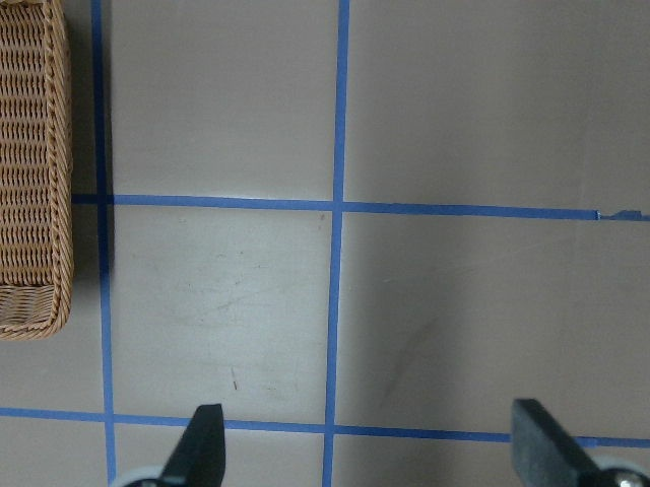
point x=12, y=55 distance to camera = 44.0 centimeters
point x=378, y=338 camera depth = 48.4 centimeters
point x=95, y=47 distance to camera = 45.4 centimeters
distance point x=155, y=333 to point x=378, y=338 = 23.3 centimeters
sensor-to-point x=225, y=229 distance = 47.4 centimeters
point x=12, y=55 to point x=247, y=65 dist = 22.0 centimeters
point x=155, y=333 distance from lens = 49.3 centimeters
